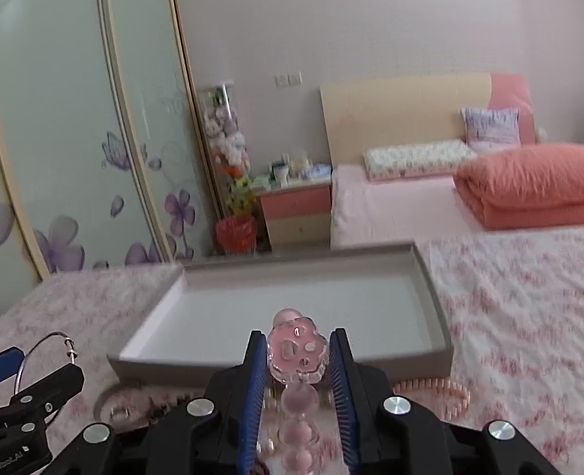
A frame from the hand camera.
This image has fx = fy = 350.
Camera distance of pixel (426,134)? About 212.4 centimeters.
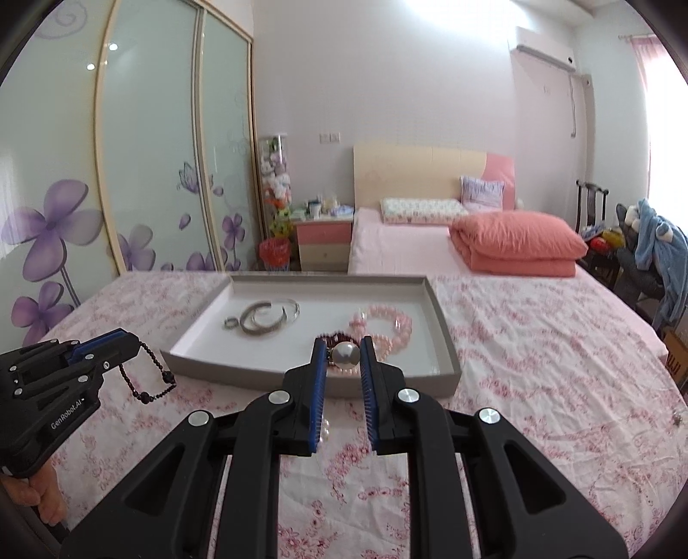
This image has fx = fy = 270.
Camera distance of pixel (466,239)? About 129.1 centimeters.
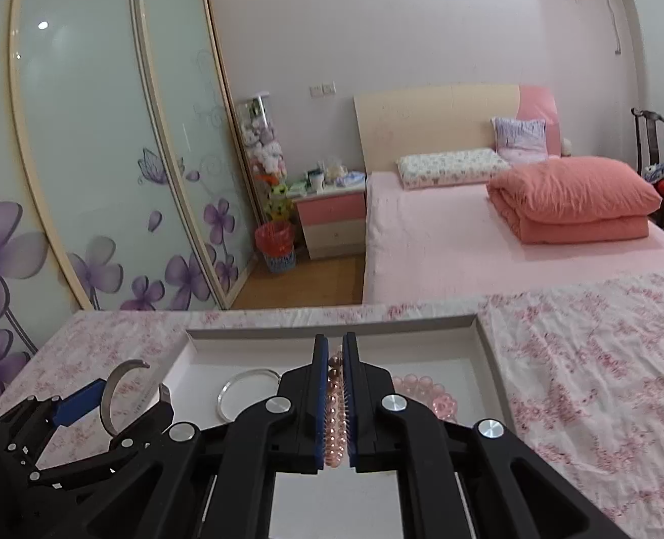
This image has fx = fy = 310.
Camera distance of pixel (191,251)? About 157.7 centimeters.
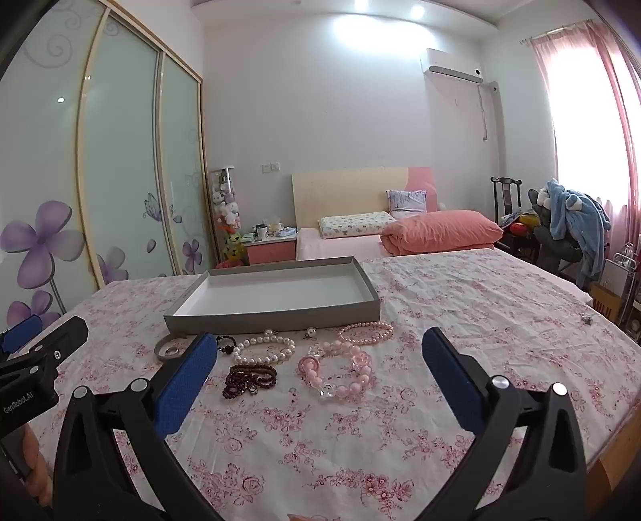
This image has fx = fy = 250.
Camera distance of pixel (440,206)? About 243.1 centimeters.
